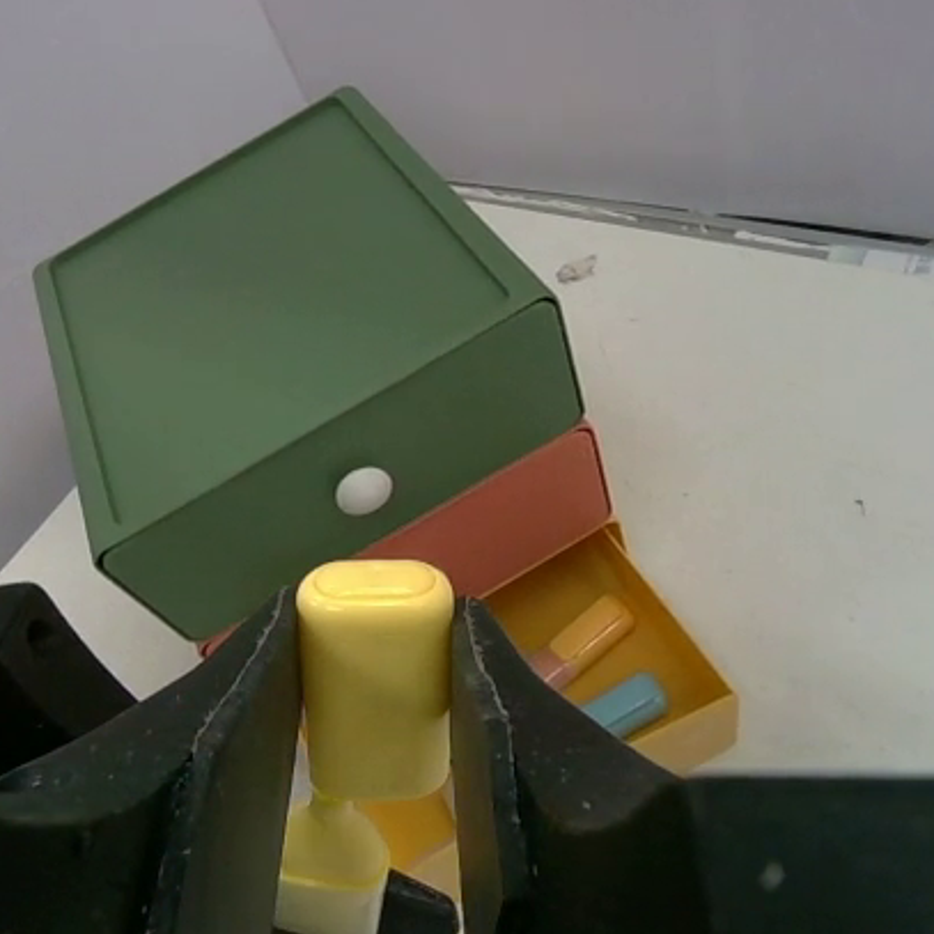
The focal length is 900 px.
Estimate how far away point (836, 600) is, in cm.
44.3
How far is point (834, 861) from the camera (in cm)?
3.2
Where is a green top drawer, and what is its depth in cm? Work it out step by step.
Pixel: (306, 317)
Edges: (78, 478), (494, 235)
Size in pixels = √((494 − 78)² + (478 − 235)²) = 482 px
Physical size ≈ 18.1 cm
Distance from the camera = focal length × physical size ÷ size in pixels = 900 × 18.1 ÷ 482 = 33.8 cm
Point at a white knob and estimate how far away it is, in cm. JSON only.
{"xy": [361, 494], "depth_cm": 33.0}
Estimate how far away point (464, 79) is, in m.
0.674
